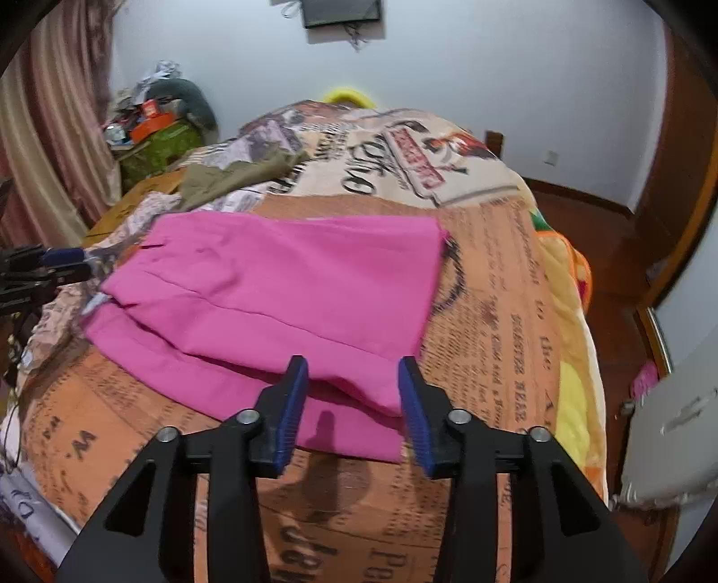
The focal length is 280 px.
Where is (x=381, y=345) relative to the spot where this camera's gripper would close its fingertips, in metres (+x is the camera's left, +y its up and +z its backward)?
(-0.020, 0.003, -0.066)

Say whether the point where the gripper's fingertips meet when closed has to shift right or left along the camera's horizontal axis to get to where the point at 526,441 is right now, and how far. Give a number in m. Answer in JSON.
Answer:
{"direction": "right", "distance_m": 0.051}

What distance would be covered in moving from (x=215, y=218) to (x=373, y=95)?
1403mm

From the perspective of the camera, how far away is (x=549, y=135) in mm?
1120

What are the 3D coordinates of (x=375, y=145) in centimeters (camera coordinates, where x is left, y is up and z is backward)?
(-5.3, 33.4, -53.9)

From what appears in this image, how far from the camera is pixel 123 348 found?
16.1 centimetres

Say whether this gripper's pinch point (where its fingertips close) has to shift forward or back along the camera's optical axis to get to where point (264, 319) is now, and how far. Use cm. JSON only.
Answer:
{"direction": "forward", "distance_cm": 6.5}

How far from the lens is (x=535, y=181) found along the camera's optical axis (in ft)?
4.540

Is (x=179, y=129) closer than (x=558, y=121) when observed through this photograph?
No

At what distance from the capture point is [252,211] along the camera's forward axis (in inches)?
15.79

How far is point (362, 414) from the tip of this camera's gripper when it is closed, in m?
0.041

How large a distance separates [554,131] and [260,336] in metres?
1.867

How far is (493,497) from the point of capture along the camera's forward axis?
44mm

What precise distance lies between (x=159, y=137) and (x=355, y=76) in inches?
45.31

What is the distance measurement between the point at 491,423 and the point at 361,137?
626 millimetres

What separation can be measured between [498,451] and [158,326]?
0.731ft

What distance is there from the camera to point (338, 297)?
0.226 m

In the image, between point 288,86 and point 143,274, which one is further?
point 288,86

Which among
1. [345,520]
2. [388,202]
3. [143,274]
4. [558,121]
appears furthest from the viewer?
[558,121]

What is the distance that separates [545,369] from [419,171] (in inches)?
14.85

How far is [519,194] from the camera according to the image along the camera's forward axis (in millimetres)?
348

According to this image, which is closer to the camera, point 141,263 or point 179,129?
point 141,263

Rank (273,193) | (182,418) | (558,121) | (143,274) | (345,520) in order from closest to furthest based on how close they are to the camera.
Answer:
(345,520)
(182,418)
(143,274)
(273,193)
(558,121)

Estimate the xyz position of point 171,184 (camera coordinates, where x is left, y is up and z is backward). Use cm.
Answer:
(59.2, 37.5, -71.5)

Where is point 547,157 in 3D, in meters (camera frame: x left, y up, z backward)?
(-1.218, 0.879, -1.237)

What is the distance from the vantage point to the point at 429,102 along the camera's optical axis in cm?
118.9

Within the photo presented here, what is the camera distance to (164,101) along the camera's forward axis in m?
1.065
